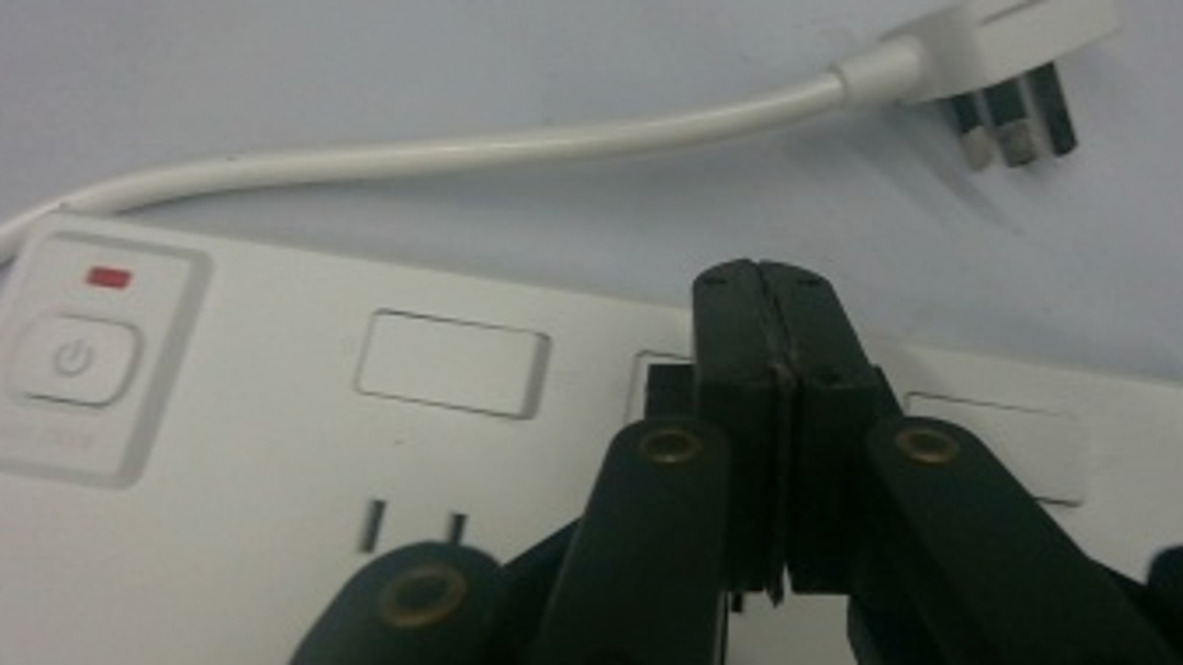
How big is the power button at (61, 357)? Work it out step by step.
Actual size ≈ 1.8 cm
Edges: (18, 351), (132, 369)
Size in the image = √((132 − 18)² + (369 − 351)²) = 115 px
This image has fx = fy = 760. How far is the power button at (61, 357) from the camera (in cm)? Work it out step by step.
Distance = focal length × actual size ÷ size in the image = 760 × 1.8 ÷ 115 = 11.9 cm
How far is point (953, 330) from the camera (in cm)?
15.1
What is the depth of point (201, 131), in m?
0.160
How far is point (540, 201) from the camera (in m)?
0.157
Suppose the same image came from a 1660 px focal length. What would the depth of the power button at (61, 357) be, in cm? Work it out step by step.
Distance = focal length × actual size ÷ size in the image = 1660 × 1.8 ÷ 115 = 26.0 cm
